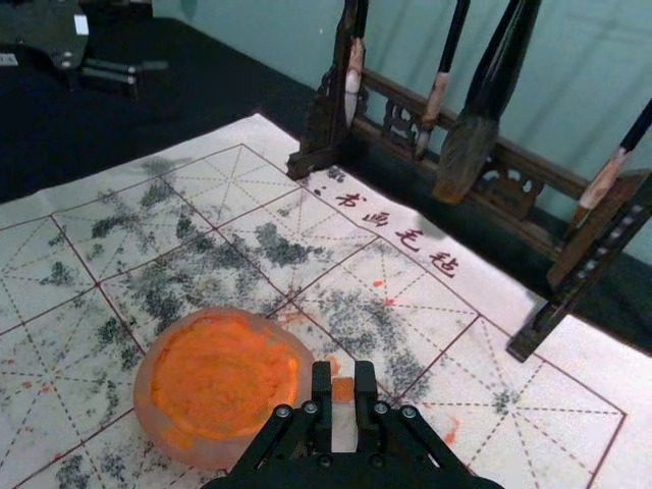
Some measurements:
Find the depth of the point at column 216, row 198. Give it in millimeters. 370 mm.
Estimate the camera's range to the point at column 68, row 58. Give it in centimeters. 28.4 cm.
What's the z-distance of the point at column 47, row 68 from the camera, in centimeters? 29.1 cm.
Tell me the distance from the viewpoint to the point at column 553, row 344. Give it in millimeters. 277 mm.
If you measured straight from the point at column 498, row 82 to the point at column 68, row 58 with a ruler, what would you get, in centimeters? 29.1 cm.
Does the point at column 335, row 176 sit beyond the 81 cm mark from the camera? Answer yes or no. No.
